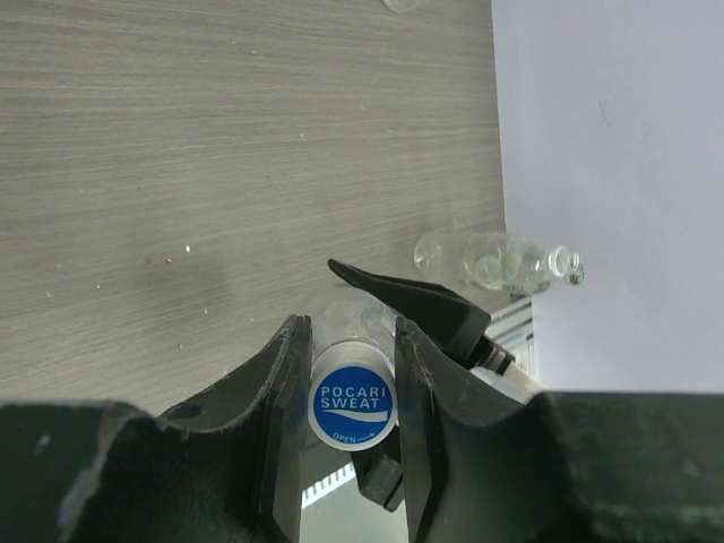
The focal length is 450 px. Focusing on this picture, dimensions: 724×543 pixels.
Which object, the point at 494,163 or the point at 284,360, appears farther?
the point at 494,163

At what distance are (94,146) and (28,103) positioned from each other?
49 mm

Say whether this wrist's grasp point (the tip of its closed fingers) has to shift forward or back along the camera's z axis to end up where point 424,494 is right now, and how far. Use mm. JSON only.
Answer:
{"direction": "back", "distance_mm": 86}

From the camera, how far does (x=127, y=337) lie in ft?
1.256

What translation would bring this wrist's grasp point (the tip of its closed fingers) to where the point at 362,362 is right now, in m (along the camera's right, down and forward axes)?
(0.003, 0.008, -0.016)

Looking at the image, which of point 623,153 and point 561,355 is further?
point 561,355

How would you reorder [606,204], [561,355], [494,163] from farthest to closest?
1. [561,355]
2. [494,163]
3. [606,204]

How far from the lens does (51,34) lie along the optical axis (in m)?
0.335

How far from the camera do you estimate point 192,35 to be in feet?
1.312

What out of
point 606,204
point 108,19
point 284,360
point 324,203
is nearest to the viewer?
point 284,360

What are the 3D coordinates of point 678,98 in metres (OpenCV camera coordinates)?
(0.397, -0.221, 0.553)

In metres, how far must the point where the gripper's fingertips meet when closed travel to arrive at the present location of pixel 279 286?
0.336

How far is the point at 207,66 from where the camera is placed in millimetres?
411

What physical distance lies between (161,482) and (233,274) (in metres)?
0.420

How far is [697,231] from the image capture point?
1.860 ft

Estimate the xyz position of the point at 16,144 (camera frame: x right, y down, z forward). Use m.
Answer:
(-0.258, -0.096, 0.326)

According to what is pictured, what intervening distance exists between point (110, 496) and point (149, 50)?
1.438ft

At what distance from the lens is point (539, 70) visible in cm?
67.7

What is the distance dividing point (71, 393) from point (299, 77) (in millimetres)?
368

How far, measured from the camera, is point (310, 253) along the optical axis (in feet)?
1.626

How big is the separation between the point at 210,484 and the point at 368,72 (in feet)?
1.802

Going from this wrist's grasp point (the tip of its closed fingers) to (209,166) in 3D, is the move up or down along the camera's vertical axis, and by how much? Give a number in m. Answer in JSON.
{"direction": "up", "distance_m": 0.119}

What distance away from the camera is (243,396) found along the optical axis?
82mm

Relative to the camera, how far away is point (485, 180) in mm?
690

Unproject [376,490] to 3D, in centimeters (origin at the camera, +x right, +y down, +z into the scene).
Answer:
(0.6, 9.4, 19.3)

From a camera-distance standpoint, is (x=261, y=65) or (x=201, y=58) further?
(x=261, y=65)

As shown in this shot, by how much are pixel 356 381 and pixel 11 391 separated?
0.338 metres
